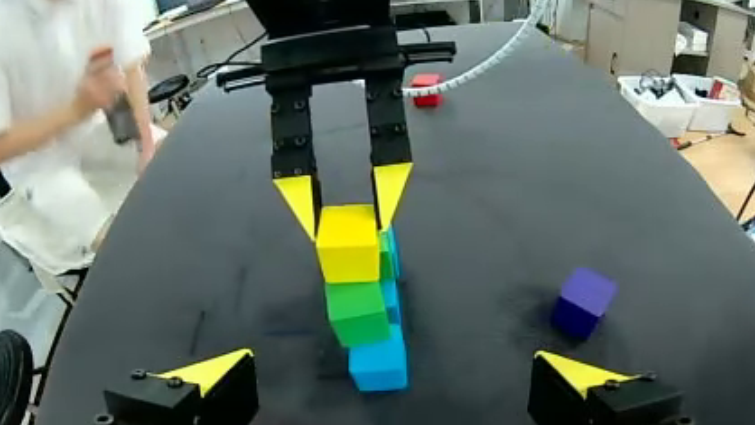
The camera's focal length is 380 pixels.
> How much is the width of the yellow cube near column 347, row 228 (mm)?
31 mm.
